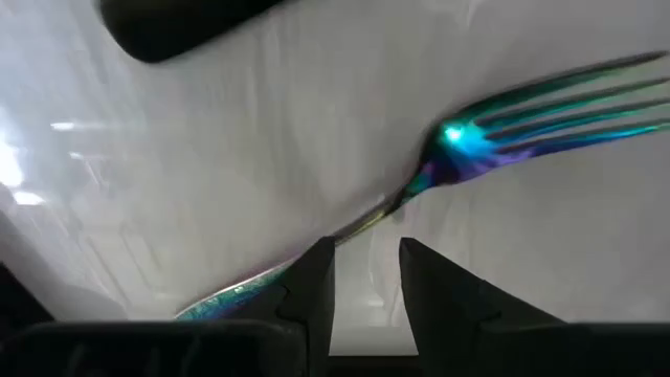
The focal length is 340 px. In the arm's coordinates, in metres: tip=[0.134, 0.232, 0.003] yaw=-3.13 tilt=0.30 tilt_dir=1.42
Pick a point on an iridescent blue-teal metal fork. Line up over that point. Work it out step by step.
Iridescent blue-teal metal fork: at (523, 116)
Spot straight below the gripper: (369, 236)
Offset right in the image ≈ 0.038 m
Offset up in the image ≈ 0.044 m
Image right, in the arm's axes = (cos(yaw), sin(yaw)) = (cos(-3.13), sin(-3.13)) = (-1.000, -0.012)
Image up, in the arm's axes = (-sin(yaw), cos(yaw)) = (0.012, -1.000)
Move = offset right × image right + offset up × image up = 0.038 × (-1.000, -0.012) + 0.044 × (0.012, -1.000) = (-0.037, -0.044) m
Target = tip + move = (0.134, 0.232) + (-0.037, -0.044) = (0.097, 0.188) m
Distance to move = √((-0.037)² + (-0.044)²) = 0.057 m
Lined up before the move (within 0.02 m)? 0.057 ≥ 0.02, so no
